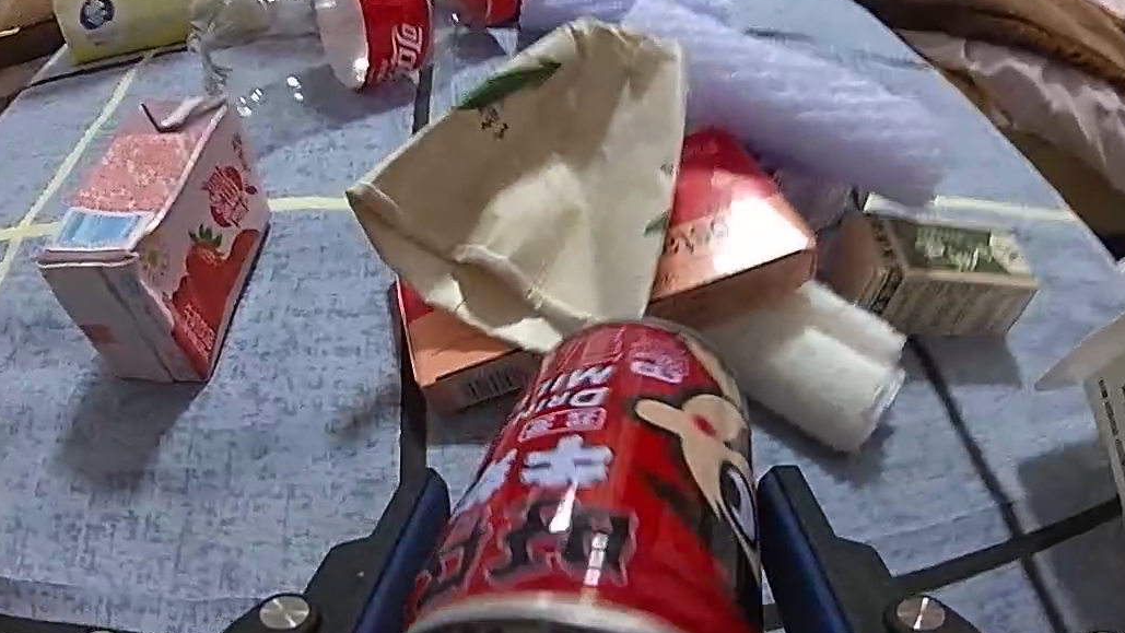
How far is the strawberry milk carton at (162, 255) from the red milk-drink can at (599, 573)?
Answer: 13.5 cm
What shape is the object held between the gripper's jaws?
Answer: It is a cylinder.
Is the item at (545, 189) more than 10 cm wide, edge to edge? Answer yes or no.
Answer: no
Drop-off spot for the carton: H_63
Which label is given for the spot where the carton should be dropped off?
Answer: The carton's drop-off spot is labelled H_63.
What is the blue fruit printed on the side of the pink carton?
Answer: The fruit printed on the carton is red, not blue, and it looks like a strawberry.
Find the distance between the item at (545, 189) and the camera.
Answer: 16.8 cm
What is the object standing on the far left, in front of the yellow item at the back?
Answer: A pink drink carton
